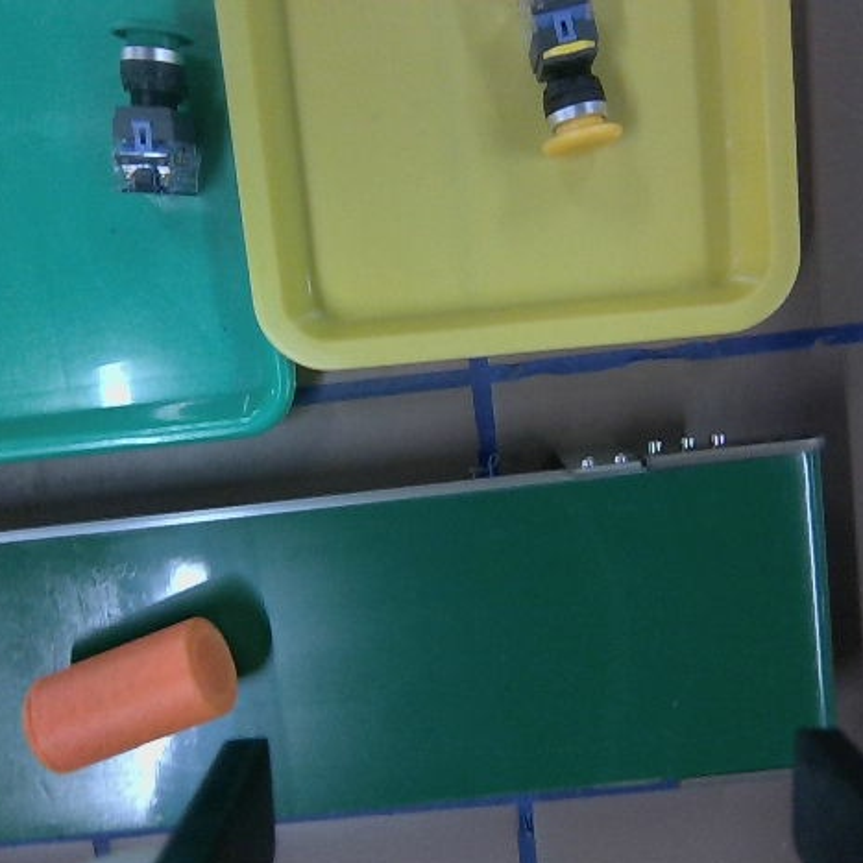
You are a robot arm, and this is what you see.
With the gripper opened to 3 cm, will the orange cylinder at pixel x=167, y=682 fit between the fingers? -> No.
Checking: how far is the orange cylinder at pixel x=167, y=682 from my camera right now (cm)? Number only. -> 38.2
